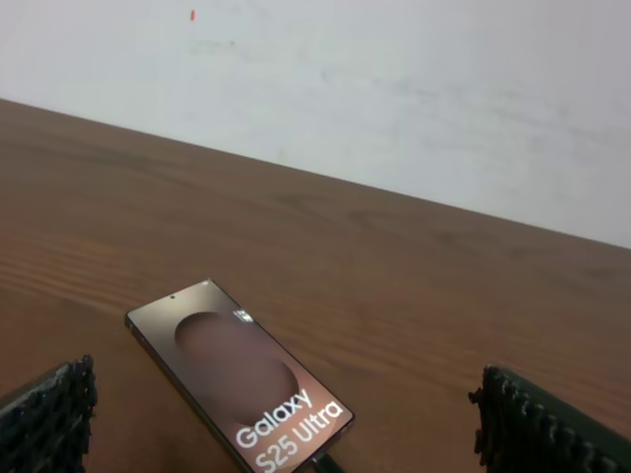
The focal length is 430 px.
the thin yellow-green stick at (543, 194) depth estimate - Thin yellow-green stick not found
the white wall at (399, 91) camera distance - 56.0 cm
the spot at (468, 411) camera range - 32.1 cm
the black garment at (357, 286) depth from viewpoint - No black garment visible
